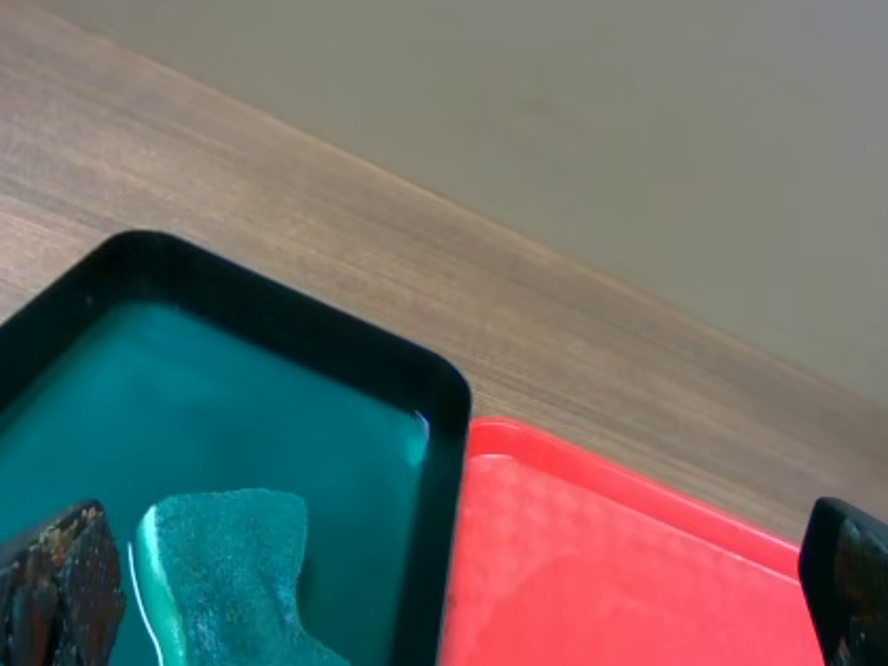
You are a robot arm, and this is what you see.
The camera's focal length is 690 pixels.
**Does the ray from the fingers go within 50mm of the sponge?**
Nope.

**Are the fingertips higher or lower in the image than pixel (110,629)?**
Higher.

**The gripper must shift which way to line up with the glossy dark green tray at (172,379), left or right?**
Left.

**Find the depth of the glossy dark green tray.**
313mm.

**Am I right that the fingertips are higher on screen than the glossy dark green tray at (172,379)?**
Nope.

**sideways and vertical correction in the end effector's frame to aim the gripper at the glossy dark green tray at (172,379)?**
Left 132mm, down 100mm.

